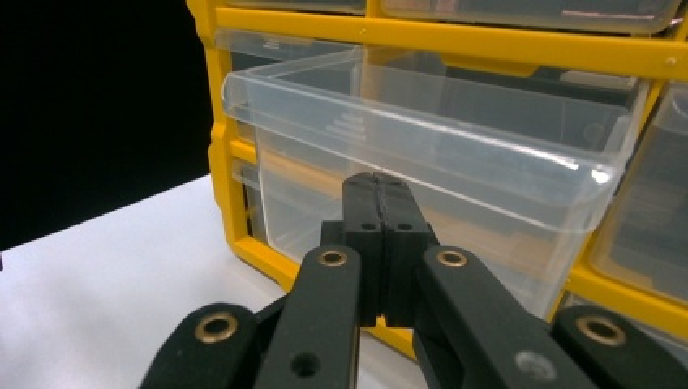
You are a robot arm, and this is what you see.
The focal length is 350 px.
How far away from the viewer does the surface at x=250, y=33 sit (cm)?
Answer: 22.1 centimetres
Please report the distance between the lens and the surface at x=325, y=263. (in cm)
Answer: 7.4 centimetres
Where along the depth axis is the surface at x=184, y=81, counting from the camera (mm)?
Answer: 1001 millimetres
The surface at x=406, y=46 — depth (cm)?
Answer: 16.7 centimetres
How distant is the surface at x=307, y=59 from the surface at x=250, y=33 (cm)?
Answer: 5.7 centimetres
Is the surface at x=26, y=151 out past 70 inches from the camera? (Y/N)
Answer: N
